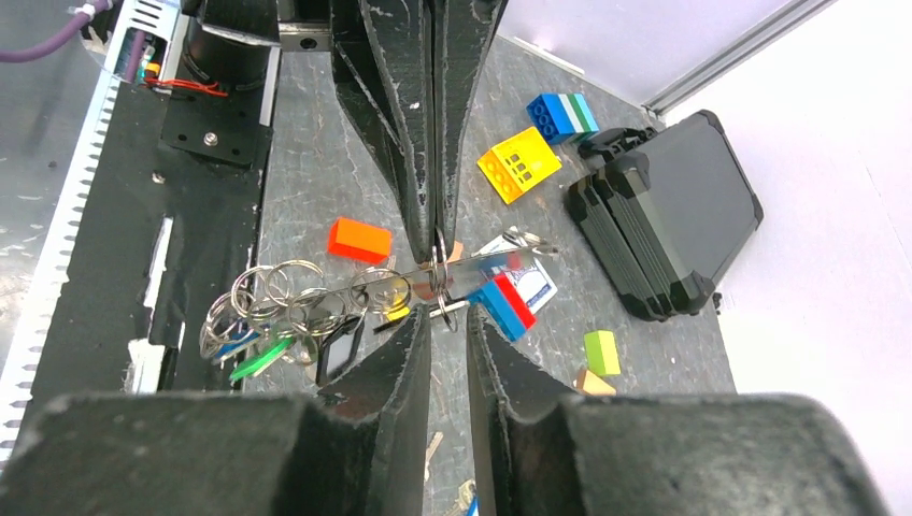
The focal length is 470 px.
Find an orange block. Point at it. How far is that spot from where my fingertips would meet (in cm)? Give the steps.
Where the fingertips would meet: at (448, 311), depth ≈ 15.0 cm
Orange block: at (359, 241), depth ≈ 41.1 cm
Ahead = object depth - fingertip depth = 41.1 - 15.0 = 26.1 cm
Right of the fingertips ≈ -8.1 cm
Down from the fingertips ≈ -3.3 cm
Total distance = √(ahead² + right² + down²) = √(26.1² + (-8.1)² + (-3.3)²) = 27.5 cm
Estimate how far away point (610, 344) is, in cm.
54.4
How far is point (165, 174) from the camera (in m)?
0.360
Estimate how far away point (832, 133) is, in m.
0.684
